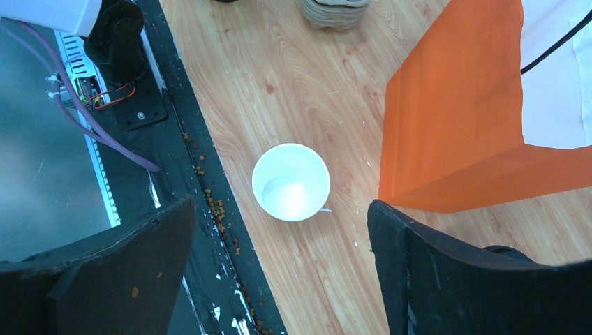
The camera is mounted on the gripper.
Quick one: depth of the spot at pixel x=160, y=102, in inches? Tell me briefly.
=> The depth of the spot at pixel x=160, y=102 is 17.8 in.
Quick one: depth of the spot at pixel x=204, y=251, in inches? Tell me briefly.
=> The depth of the spot at pixel x=204, y=251 is 16.1 in.
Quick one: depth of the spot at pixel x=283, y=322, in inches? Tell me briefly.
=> The depth of the spot at pixel x=283, y=322 is 15.7 in.
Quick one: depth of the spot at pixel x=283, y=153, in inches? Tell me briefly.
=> The depth of the spot at pixel x=283, y=153 is 14.3 in.
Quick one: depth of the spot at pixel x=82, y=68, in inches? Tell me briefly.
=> The depth of the spot at pixel x=82, y=68 is 18.1 in.
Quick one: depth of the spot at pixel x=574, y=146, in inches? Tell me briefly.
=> The depth of the spot at pixel x=574, y=146 is 8.0 in.
